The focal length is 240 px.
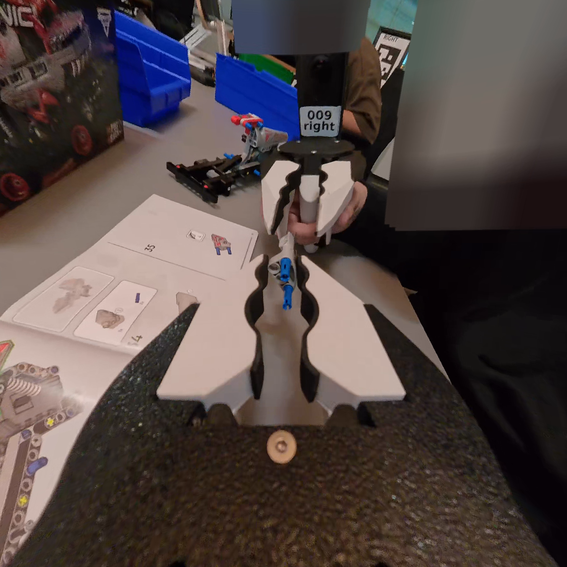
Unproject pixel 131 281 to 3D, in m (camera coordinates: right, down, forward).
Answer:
(-0.122, -0.002, 0.191)

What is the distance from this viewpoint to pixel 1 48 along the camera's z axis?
157 millimetres

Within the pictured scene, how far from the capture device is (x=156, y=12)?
9.312ft

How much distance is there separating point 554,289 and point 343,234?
22.2cm

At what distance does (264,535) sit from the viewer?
1.54 inches

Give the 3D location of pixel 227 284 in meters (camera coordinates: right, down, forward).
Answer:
(-0.026, 0.001, 0.108)

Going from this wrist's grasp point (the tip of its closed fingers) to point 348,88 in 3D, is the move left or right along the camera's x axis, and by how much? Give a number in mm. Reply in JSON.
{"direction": "right", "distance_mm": 262}

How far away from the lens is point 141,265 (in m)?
0.204

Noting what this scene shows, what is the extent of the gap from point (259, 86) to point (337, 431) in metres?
0.792

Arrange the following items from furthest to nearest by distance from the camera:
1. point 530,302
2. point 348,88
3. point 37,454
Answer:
point 348,88, point 530,302, point 37,454

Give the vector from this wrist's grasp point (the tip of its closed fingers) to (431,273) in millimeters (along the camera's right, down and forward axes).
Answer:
(211, 1, 187)

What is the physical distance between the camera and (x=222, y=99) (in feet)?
2.241

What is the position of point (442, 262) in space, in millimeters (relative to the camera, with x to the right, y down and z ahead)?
(216, -28, 323)

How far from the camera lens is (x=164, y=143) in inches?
14.76

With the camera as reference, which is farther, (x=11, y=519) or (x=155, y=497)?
(x=11, y=519)

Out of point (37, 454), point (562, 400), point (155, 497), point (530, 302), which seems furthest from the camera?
point (530, 302)

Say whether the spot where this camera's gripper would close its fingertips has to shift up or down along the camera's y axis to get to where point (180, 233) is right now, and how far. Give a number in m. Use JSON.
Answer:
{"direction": "up", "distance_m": 0.038}

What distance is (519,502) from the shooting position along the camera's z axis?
0.200 meters

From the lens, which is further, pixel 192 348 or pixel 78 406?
pixel 78 406

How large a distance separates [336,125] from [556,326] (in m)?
0.273

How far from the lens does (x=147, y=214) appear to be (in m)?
0.252

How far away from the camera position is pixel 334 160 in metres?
0.228

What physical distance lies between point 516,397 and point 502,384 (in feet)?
0.043

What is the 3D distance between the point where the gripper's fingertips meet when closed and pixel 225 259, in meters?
0.114

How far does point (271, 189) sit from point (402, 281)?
0.933 feet

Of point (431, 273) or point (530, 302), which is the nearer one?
point (530, 302)

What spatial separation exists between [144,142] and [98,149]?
88mm
